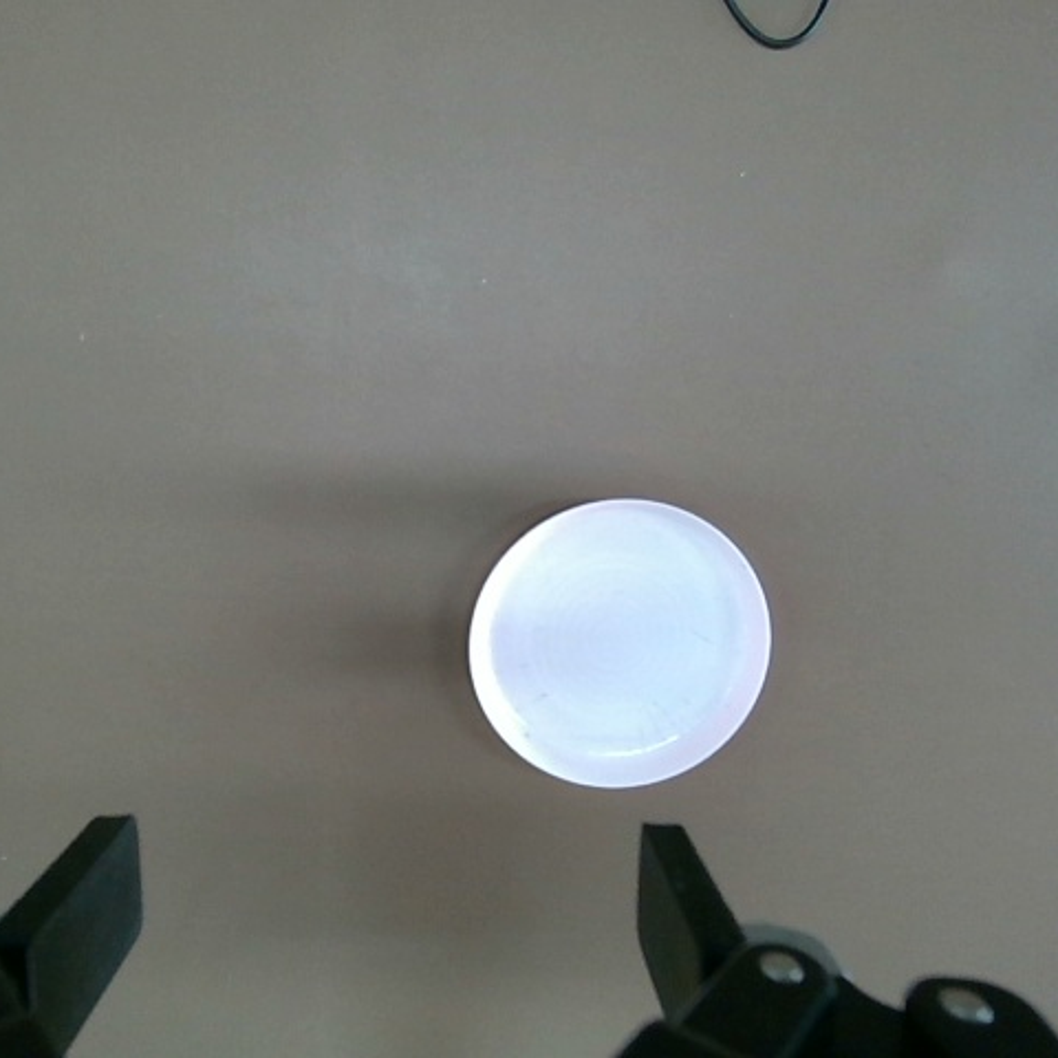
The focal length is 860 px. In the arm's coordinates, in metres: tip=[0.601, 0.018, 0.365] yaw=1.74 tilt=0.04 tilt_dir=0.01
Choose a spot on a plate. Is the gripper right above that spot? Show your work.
Plate: pixel (620, 618)
Going straight down, the gripper lands at: (433, 535)
Error right in the image ≈ 0.116 m
Error up in the image ≈ -0.053 m
Image right, in the arm's axes = (cos(yaw), sin(yaw)) = (cos(1.74), sin(1.74)) = (-0.168, 0.986)
Image up, in the arm's axes = (-sin(yaw), cos(yaw)) = (-0.986, -0.168)
Move = error right * image right + error up * image up = 0.116 * (-0.168, 0.986) + (-0.053) * (-0.986, -0.168) = (0.033, 0.123) m
Target = tip + move = (0.601, 0.018) + (0.033, 0.123) = (0.634, 0.141) m
Distance to move = sqrt(0.033^2 + 0.123^2) = 0.127 m
Lined up (within 0.02 m)? 0.127 >= 0.02, so no
